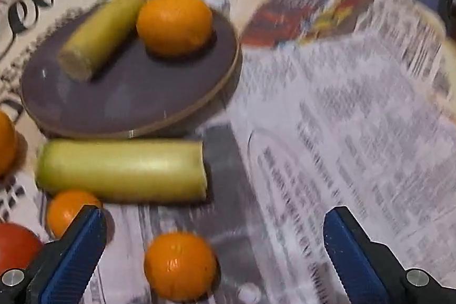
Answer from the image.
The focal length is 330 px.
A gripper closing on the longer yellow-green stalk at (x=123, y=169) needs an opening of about four centimetres.
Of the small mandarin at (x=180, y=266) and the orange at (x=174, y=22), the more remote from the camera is the orange.
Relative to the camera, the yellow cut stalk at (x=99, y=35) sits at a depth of twenty-six centimetres.
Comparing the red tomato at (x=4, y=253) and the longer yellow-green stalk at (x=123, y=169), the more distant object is the longer yellow-green stalk.
